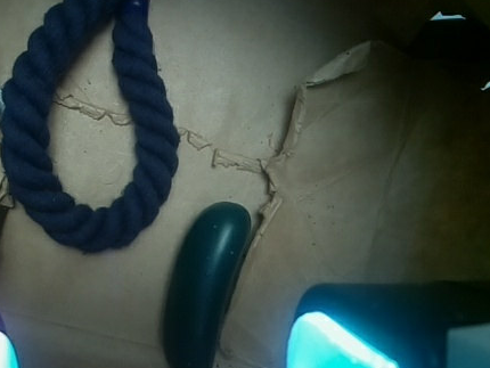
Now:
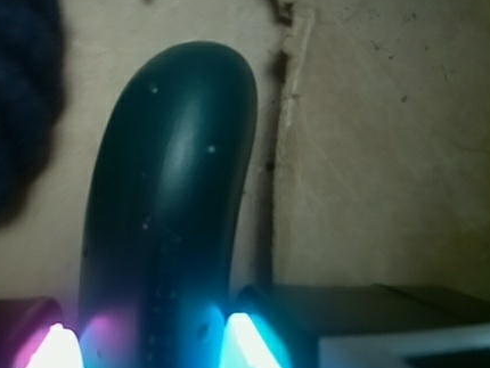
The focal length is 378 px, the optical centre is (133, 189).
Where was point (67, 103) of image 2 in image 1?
[164, 202]
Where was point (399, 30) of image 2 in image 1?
[322, 212]
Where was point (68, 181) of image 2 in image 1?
[155, 237]
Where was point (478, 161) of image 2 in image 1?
[341, 282]
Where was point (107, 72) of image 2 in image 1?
[185, 194]
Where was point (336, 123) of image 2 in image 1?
[277, 246]
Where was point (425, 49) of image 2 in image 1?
[332, 224]
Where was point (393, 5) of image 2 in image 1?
[324, 200]
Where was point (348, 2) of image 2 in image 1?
[302, 194]
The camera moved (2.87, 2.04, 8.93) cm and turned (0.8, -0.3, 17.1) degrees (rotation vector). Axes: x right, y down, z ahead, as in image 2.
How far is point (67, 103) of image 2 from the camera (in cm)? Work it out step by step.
In image 1: (164, 202)
Lens distortion: small
Corrected for the turn = (164, 202) rotated by (-0.8, 0.3, -17.1) degrees = (169, 197)
Shift in x = 169 - 67 = 102 px
Pixels from centre = 169 - 133 = 36 px
Depth = (focal length * move right - pixels from centre * move ahead) / shift = (378 * 2.87 - 36 * 8.93) / 102 = (1084.86 - 321.48) / 102 = 763.38 / 102 = 7.5 cm
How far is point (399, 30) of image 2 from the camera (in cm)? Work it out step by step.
In image 1: (322, 212)
Lens distortion: too large to triangulate
Depth ≈ 7.4 cm
